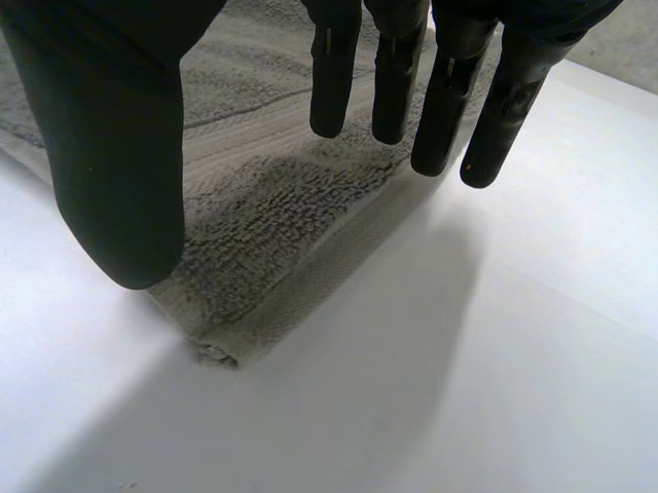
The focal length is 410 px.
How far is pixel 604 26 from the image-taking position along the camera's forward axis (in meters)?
0.535

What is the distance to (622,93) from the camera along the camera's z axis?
0.494 m

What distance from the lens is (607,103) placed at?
0.461m

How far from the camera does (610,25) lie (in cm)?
53.3

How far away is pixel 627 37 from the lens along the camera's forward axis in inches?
20.92
